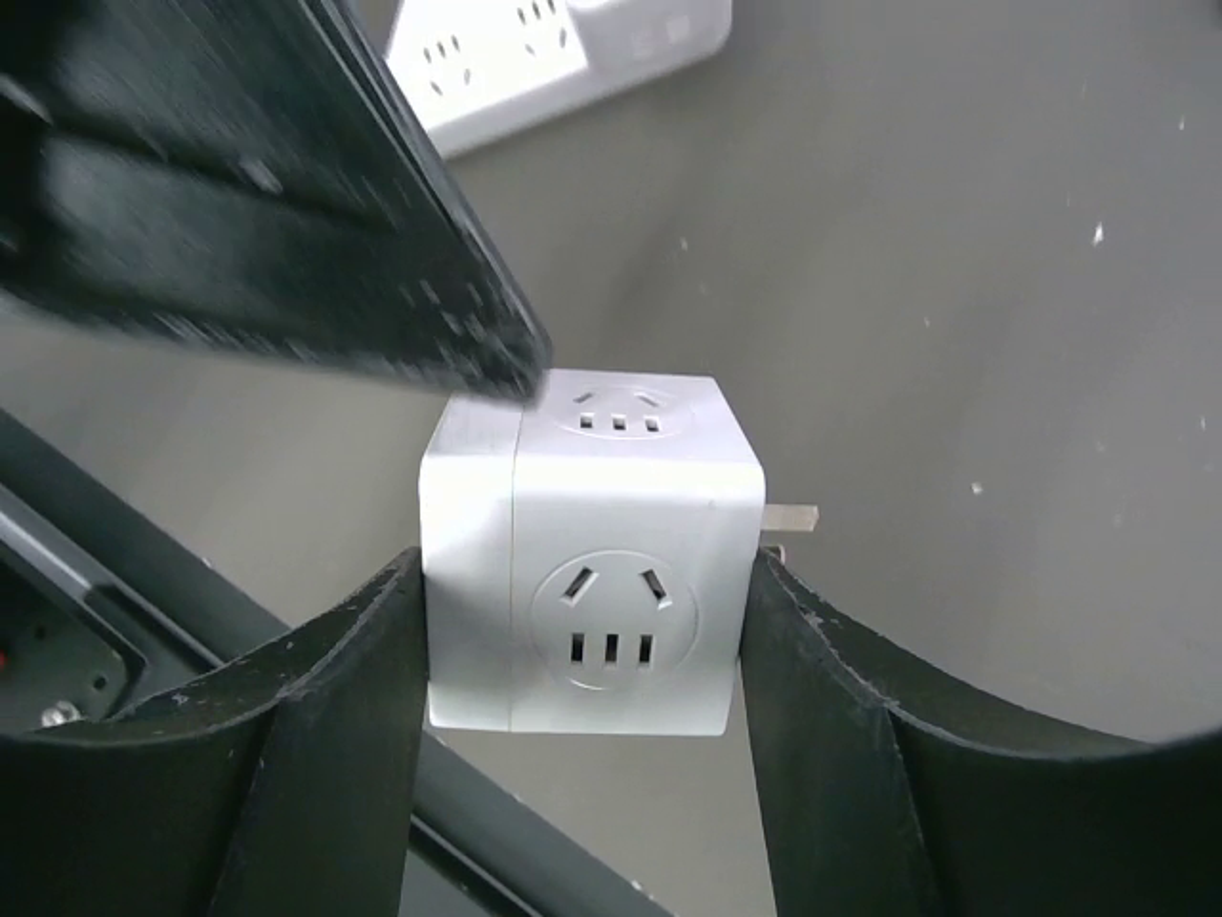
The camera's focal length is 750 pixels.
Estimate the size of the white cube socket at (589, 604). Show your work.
True size ≈ 7.2 cm
Opposite edges: (587, 733), (595, 374)
Apparent size = √((595 - 587)² + (733 - 374)²) = 359 px
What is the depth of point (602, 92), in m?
0.319
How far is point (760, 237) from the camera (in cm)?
30.3
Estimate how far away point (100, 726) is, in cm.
6.8
